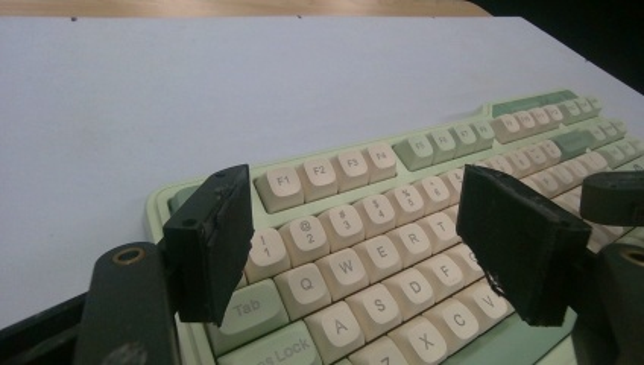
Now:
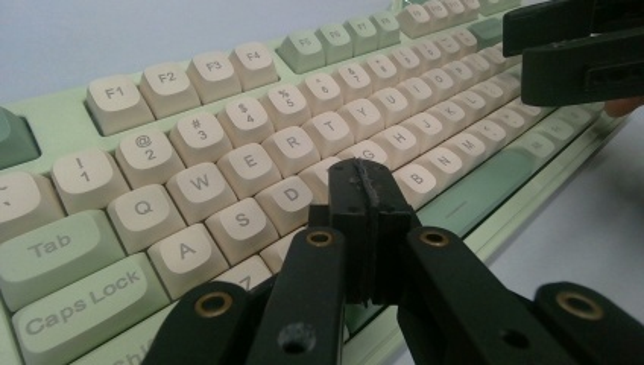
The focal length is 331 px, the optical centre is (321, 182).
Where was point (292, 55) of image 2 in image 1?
[408, 155]
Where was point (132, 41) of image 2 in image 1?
[263, 114]
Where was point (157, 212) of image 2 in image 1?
[316, 289]
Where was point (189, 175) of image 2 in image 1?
[337, 259]
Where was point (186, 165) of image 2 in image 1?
[331, 247]
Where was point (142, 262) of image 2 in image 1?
[307, 331]
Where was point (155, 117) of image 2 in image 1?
[304, 201]
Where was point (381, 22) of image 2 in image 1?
[480, 130]
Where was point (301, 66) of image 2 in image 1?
[414, 165]
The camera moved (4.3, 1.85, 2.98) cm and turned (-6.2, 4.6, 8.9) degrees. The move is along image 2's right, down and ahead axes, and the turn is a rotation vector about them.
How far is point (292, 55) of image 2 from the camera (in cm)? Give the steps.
Same point in image 1: (408, 155)
Lens distortion: small
Corrected for the turn = (408, 155) rotated by (6.2, -4.6, -8.9) degrees = (373, 108)
Shift in x = 373 - 292 = 81 px
Pixels from centre = 373 - 321 = 52 px
Depth = (focal length × move right - pixels from centre × move ahead) / shift = (331 × 4.3 - 52 × 2.98) / 81 = (1423.3 - 154.96) / 81 = 1268.34 / 81 = 15.7 cm
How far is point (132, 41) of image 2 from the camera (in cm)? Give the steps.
Same point in image 1: (263, 114)
Lens distortion: small
Corrected for the turn = (263, 114) rotated by (6.2, -4.6, -8.9) degrees = (220, 87)
Shift in x = 220 - 132 = 88 px
Pixels from centre = 220 - 321 = -101 px
Depth = (focal length × move right - pixels from centre × move ahead) / shift = (331 × 4.3 - (-101) × 2.98) / 88 = (1423.3 - (-300.98)) / 88 = 1724.28 / 88 = 19.6 cm
